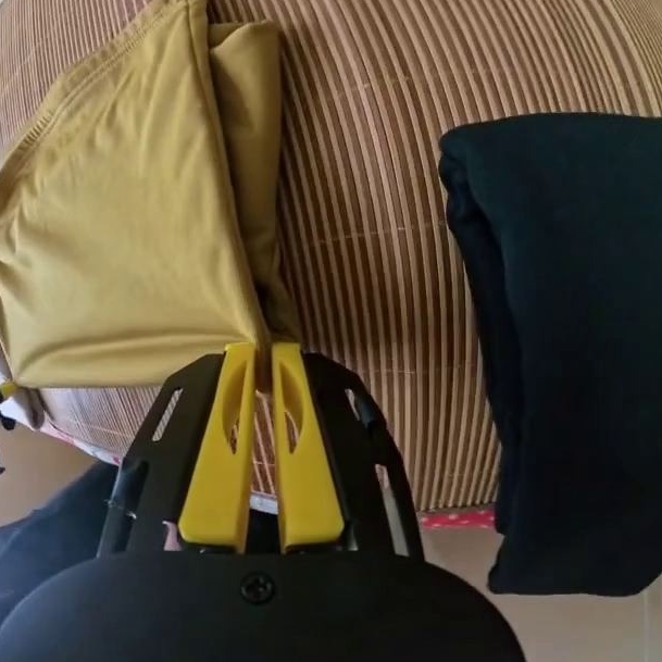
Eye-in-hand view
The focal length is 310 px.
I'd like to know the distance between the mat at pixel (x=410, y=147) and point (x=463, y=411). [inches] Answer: ~5.4 in
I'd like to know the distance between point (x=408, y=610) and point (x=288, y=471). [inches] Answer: ~1.6 in
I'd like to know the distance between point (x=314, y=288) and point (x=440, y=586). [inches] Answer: ~5.7 in
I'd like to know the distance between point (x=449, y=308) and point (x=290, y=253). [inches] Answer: ~3.4 in
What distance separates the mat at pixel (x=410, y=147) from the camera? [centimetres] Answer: ~13.1 cm
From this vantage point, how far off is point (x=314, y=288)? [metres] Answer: ~0.168 m
